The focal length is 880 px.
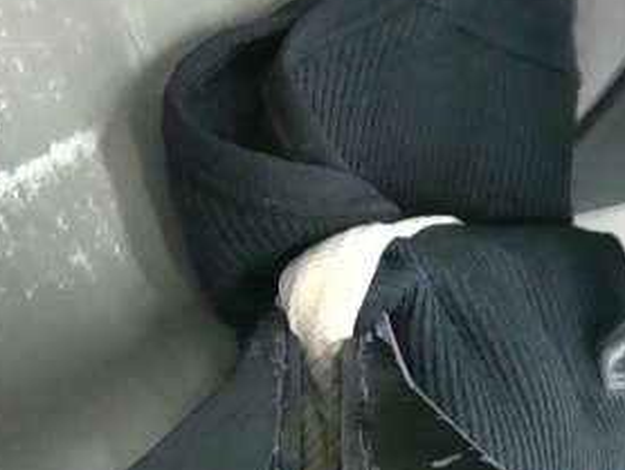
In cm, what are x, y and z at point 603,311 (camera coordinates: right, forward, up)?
(5.6, 16.9, -1.5)

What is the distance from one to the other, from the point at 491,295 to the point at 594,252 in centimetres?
3.5

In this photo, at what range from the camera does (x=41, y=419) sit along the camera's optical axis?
0.429 ft

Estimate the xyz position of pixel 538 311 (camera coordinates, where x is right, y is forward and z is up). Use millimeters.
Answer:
(40, 157, -14)

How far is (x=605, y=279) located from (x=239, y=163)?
8.2cm

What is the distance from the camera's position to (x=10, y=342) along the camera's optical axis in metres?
0.127

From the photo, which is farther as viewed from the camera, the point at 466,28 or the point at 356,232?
the point at 466,28

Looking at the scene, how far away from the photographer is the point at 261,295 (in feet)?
0.465

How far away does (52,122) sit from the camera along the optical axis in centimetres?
12.9

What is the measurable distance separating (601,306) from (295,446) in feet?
0.318

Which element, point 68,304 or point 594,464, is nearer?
point 68,304

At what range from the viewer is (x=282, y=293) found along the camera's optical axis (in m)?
0.136

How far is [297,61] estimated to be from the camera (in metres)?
0.142

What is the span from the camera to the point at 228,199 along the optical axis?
0.135 meters

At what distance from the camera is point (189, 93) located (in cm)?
13.6

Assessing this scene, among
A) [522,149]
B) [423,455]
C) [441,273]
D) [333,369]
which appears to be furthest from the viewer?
[522,149]

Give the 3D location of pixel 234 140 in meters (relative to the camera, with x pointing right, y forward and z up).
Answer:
(-0.013, 0.142, 0.015)

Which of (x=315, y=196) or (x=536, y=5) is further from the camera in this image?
(x=536, y=5)

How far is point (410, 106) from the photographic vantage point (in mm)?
155

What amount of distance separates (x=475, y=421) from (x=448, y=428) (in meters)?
0.054

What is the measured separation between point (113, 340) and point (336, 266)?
0.037 metres

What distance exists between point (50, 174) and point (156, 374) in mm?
37

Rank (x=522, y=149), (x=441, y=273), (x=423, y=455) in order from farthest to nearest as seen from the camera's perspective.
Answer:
(x=522, y=149) → (x=441, y=273) → (x=423, y=455)
